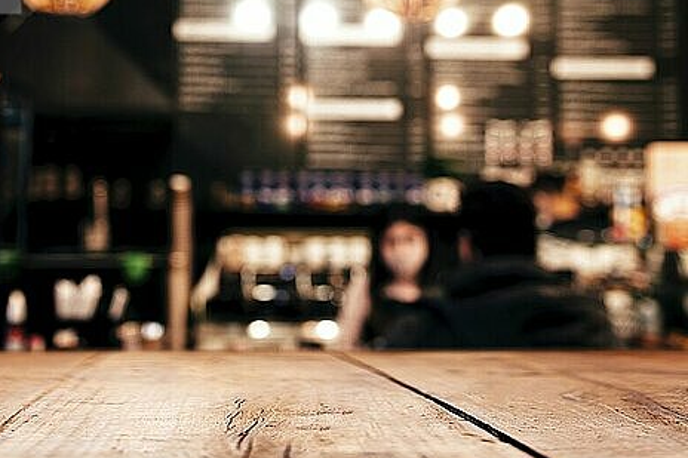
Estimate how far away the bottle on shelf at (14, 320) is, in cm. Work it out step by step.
Edge pixels: (17, 289), (14, 350)
True size ≈ 24.0 cm
Size in pixels = √((17 - 14)² + (350 - 289)²) = 61 px
Focal length ≈ 1090 px
Depth = focal length · true size / size in pixels = 1090 · 24.0 / 61 = 428.9 cm
